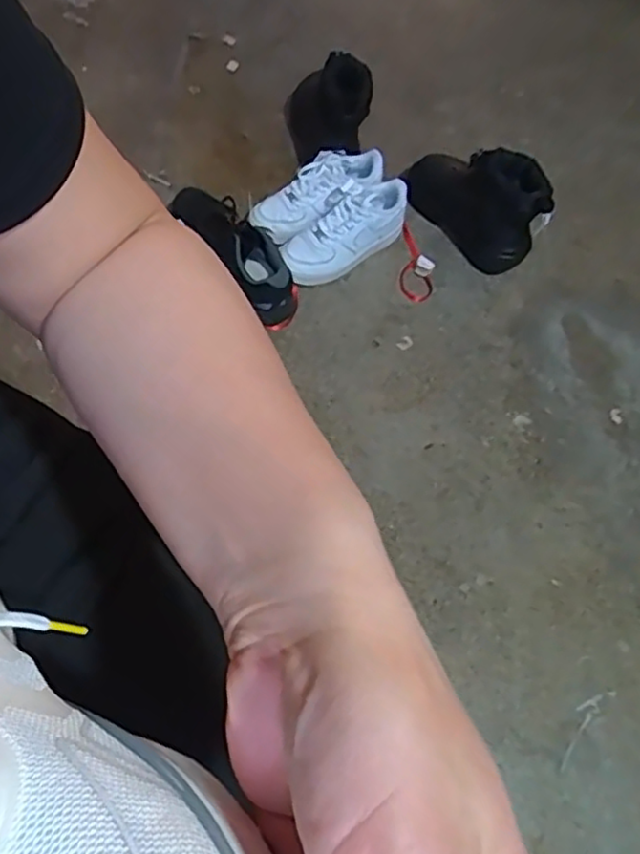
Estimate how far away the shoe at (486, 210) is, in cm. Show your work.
Opposite edges: (421, 157), (524, 258)
Actual size across the line of sight ≈ 25.7 cm
Apparent size = √((524 - 421)² + (258 - 157)²) = 144 px
Focal length ≈ 660 px
Depth = focal length × actual size / apparent size = 660 × 25.7 / 144 = 117.8 cm
